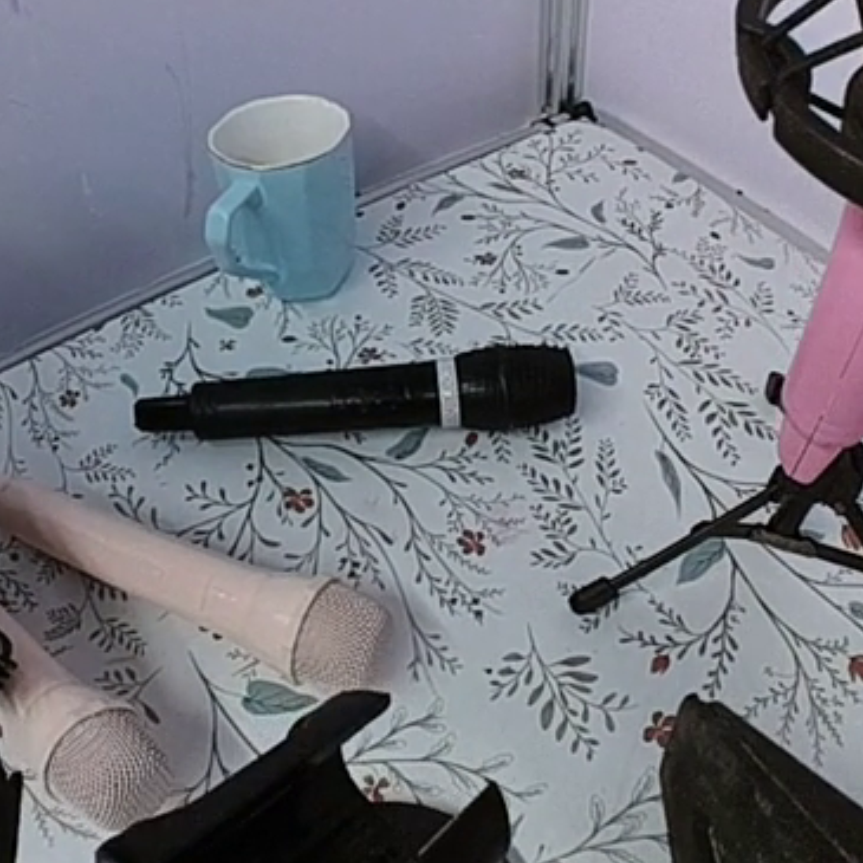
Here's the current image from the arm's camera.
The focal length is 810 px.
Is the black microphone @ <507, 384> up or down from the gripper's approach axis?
down
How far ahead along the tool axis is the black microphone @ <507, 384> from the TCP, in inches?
11.3 in
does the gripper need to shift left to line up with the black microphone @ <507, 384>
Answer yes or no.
no
